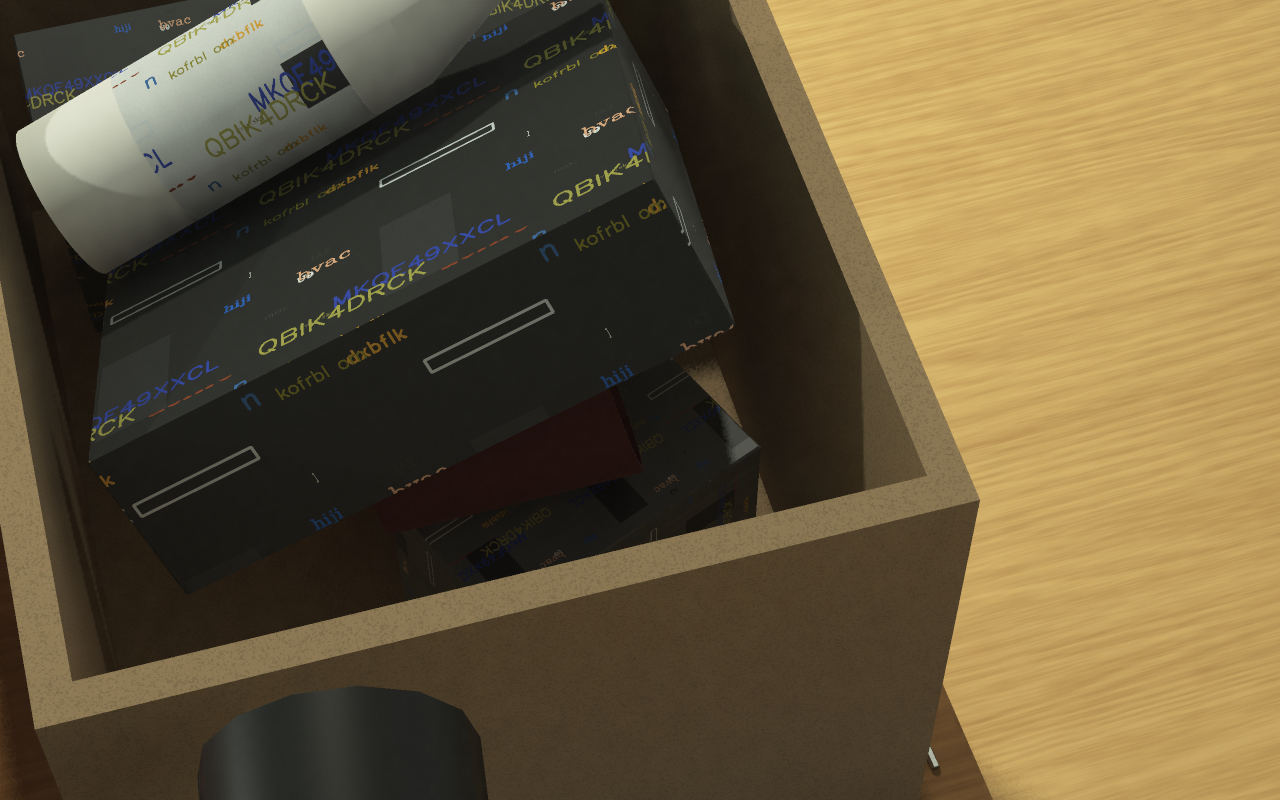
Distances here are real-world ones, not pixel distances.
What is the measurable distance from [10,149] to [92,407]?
0.12m

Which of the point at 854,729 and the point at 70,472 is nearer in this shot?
the point at 854,729

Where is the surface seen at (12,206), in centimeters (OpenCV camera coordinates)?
(-25.1, -7.7, 103.2)

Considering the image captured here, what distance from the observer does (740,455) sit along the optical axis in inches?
39.34

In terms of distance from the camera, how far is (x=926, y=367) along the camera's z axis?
211.9 centimetres

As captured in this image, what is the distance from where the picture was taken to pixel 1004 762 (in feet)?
6.27

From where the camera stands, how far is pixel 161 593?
1049 mm

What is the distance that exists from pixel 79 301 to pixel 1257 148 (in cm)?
138.1

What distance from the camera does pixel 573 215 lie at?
2.713ft

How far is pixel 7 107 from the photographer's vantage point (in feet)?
3.63

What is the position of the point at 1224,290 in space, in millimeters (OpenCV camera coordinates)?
(491, -92, 2166)

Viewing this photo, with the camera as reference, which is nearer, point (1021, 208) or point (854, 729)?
point (854, 729)

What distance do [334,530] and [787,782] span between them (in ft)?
0.77

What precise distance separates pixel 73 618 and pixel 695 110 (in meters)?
0.34

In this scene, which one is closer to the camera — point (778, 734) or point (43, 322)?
point (778, 734)

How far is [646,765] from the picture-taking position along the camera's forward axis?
2.963 feet

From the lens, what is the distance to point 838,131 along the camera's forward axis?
7.433ft

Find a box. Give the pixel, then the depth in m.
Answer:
(403,297), 0.837 m
